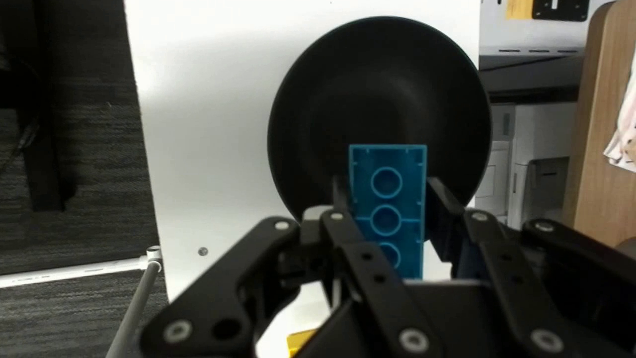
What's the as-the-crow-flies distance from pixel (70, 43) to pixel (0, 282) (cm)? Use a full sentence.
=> distance from pixel (70, 43) to pixel (0, 282) is roughly 67.7cm
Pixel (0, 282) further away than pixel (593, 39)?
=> yes
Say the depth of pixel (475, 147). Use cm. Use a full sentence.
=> Pixel (475, 147) lies at roughly 28.7cm from the camera.
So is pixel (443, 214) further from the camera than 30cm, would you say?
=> no
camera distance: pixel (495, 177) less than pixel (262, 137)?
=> no
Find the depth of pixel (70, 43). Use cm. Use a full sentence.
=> The camera depth at pixel (70, 43) is 93.5cm.
